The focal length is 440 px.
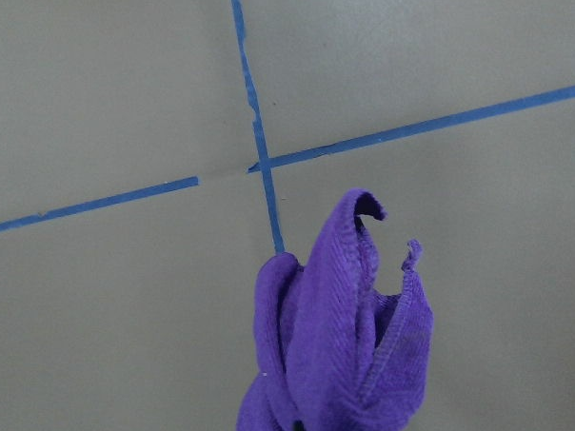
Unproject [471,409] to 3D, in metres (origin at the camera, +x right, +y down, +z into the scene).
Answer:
(0.160, 0.169, 0.387)

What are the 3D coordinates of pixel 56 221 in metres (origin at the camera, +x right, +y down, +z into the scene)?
(-0.256, 0.006, 0.486)

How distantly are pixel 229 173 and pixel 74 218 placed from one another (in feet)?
0.61

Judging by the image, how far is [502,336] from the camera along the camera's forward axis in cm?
38.3

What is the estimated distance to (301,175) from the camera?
0.43 meters

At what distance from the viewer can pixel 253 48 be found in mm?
444

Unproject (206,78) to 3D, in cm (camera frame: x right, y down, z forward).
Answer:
(-8.4, -14.2, 45.3)

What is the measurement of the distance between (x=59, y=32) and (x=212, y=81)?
0.20m

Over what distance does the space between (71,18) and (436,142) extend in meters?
0.42

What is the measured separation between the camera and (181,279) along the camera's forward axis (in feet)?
1.48

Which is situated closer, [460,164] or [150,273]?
[460,164]

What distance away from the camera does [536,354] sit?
1.237ft

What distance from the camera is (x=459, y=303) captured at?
392mm

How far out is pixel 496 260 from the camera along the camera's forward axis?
0.39m

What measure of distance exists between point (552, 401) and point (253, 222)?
304 millimetres

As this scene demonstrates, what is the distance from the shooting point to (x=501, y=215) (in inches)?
15.27

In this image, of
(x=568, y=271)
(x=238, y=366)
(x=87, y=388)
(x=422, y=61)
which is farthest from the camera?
(x=87, y=388)

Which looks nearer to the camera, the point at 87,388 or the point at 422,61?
the point at 422,61

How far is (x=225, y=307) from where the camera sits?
440 mm

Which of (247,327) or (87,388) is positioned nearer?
(247,327)

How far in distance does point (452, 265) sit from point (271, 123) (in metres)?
0.22

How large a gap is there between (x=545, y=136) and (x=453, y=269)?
0.14 metres

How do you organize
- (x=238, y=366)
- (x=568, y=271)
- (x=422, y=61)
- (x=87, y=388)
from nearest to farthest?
(x=568, y=271)
(x=422, y=61)
(x=238, y=366)
(x=87, y=388)
